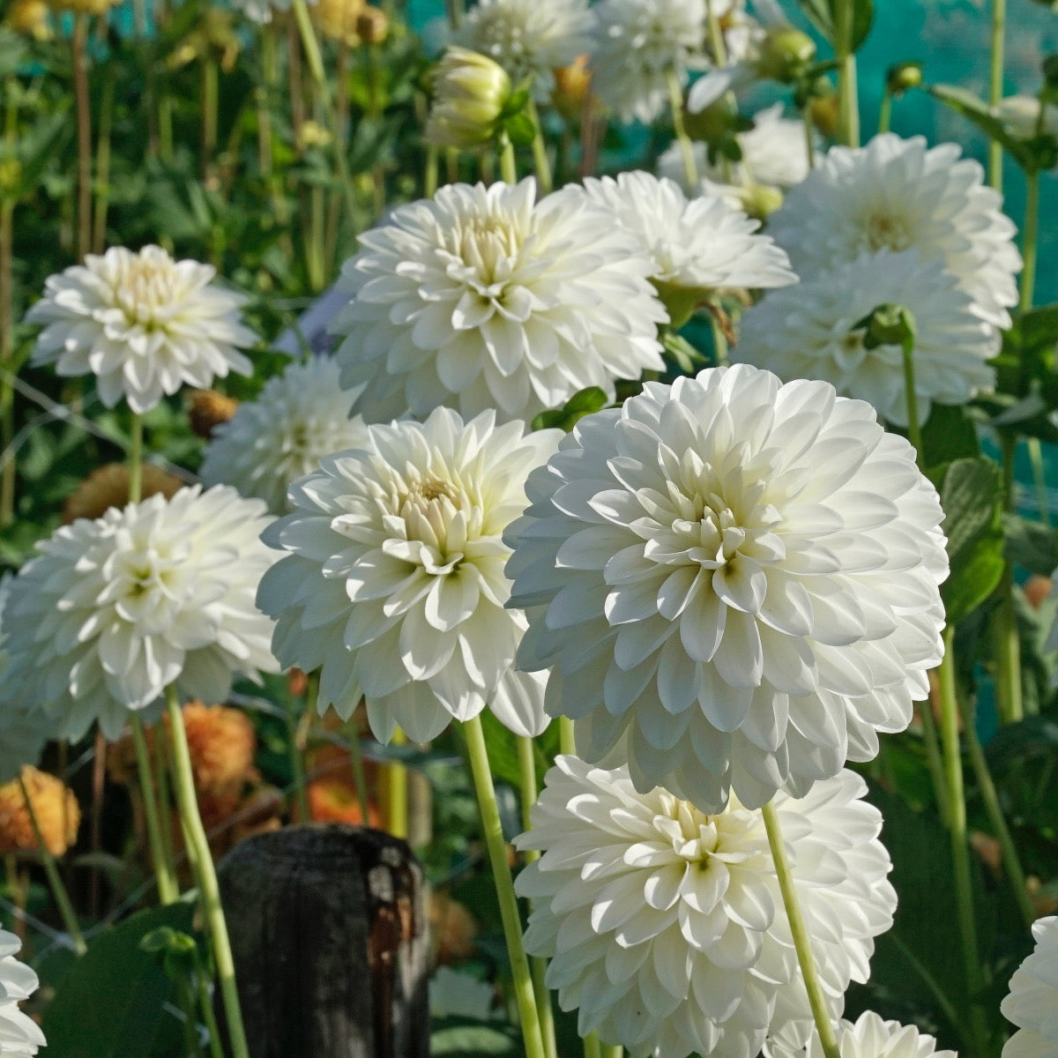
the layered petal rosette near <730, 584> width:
4 inches
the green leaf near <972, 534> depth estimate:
28 inches
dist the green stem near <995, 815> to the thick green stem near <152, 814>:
12 inches
